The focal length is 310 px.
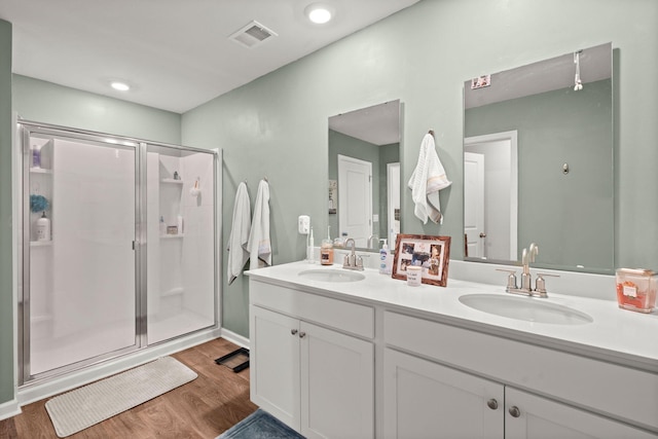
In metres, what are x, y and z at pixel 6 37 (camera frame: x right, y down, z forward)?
(-1.99, -1.12, 1.91)

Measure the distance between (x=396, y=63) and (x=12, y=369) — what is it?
3.01 m

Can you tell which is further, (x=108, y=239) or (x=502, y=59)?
(x=108, y=239)

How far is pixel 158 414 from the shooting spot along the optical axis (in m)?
1.89

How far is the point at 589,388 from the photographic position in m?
0.86

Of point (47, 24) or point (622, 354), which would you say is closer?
point (622, 354)

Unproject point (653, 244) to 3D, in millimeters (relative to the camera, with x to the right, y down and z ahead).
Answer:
(1208, 92, 1152)

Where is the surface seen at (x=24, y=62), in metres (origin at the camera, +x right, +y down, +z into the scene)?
(-2.36, -1.22, 2.40)

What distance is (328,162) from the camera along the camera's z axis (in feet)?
7.14

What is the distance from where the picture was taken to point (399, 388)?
4.07 ft

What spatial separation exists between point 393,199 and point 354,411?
1.12 metres

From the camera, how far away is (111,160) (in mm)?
2484

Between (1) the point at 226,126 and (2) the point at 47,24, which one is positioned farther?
(1) the point at 226,126

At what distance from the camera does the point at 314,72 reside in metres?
2.28

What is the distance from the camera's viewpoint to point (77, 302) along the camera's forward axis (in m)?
2.43

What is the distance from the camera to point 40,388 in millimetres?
2062

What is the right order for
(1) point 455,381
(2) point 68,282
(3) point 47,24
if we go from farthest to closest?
1. (2) point 68,282
2. (3) point 47,24
3. (1) point 455,381

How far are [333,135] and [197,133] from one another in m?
2.00

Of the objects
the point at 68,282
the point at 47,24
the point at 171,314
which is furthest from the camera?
the point at 171,314

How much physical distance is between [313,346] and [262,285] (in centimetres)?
46

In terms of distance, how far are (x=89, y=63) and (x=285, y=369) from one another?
2.73m

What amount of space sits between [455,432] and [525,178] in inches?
43.2

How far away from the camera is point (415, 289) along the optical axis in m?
1.46
